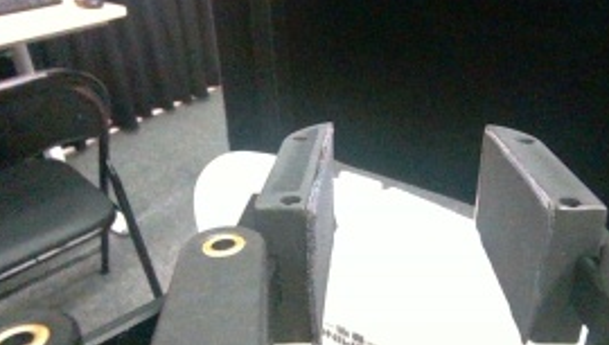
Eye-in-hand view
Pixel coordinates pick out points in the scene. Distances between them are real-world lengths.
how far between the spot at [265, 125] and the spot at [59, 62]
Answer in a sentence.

A string stretched from the spot at [265, 125] to the spot at [59, 62] would measure 106.8 cm.

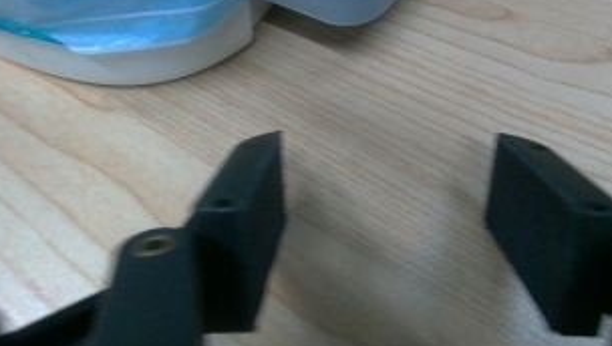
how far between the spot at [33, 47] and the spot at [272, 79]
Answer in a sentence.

A string stretched from the spot at [33, 47] to the spot at [272, 79] would measure 6.4 cm.

